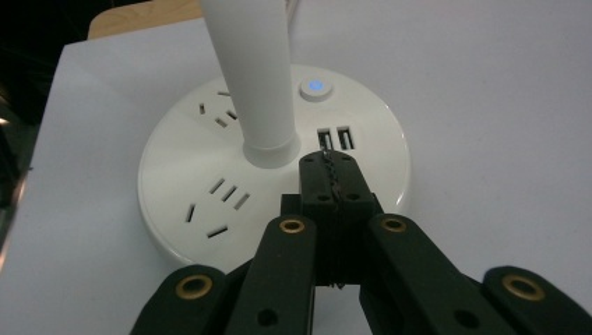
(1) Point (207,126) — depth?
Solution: 0.139m
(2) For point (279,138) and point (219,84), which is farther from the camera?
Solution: point (219,84)
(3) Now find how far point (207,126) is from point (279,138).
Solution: 0.044m
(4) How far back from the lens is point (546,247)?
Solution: 0.127m
